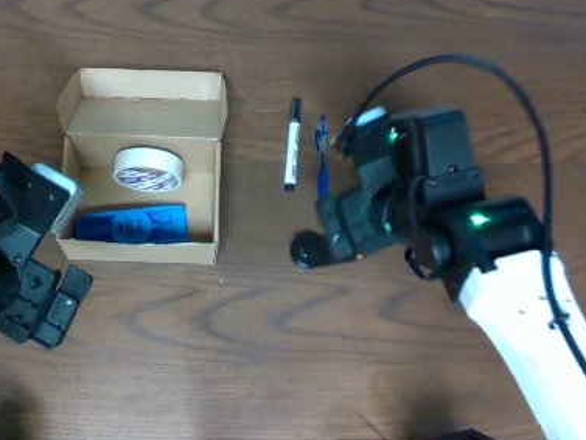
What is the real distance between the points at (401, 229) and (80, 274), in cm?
29.1
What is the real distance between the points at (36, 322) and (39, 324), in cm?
1.0
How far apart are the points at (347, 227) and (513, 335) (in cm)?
24.7
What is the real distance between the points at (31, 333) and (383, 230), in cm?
34.8
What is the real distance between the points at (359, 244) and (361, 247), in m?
0.004
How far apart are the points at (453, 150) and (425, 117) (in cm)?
3.5
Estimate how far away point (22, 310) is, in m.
0.544
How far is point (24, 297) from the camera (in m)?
0.542
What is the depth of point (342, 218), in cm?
71.9
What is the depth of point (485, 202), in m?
0.546
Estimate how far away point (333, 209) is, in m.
0.716
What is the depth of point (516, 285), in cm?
49.8
